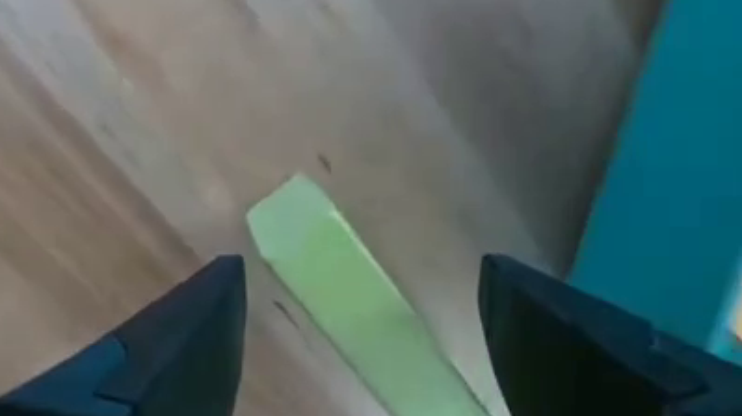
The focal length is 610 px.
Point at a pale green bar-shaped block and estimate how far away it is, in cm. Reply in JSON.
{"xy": [371, 331], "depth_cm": 10.6}
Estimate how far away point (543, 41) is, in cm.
13.4
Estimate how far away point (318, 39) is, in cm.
12.4
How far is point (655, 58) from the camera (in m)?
0.127
